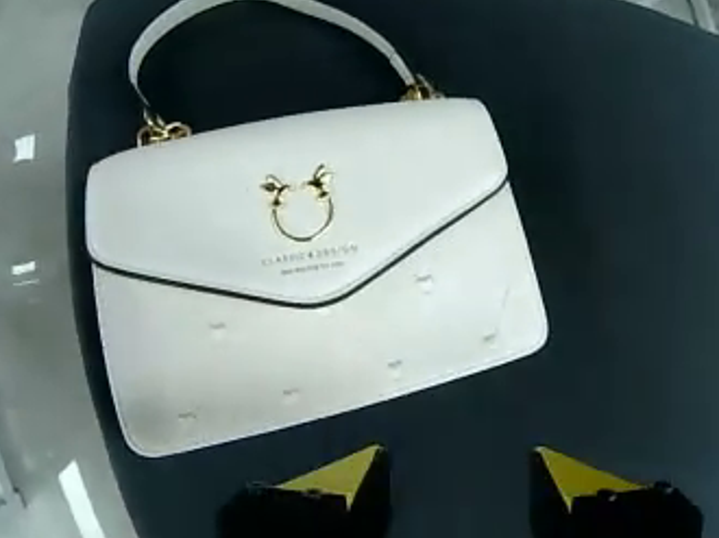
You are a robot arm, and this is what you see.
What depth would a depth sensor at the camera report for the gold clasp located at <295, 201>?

18.5 cm.

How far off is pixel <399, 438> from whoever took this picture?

25.4 cm.

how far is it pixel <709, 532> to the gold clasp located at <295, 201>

46.6 cm.

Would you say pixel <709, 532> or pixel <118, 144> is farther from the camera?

Pixel <709, 532>.

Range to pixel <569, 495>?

7.8 cm.

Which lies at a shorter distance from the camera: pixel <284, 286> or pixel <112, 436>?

Pixel <284, 286>.

